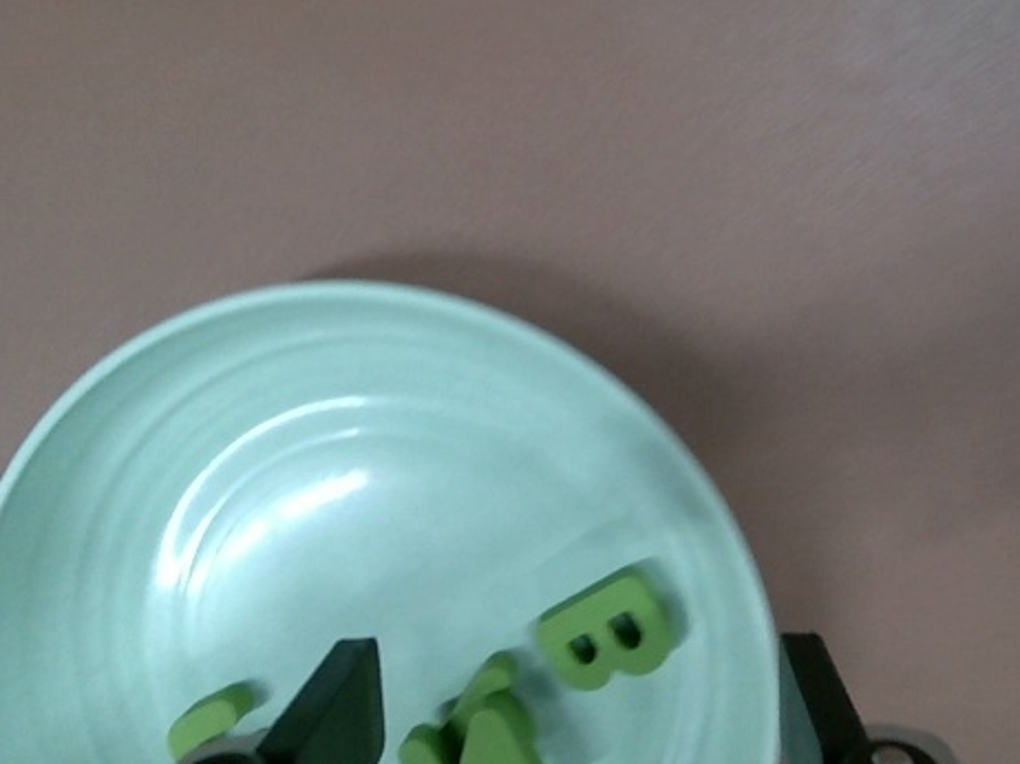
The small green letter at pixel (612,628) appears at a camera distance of 21.1 cm.
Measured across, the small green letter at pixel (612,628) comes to 3.2 cm.
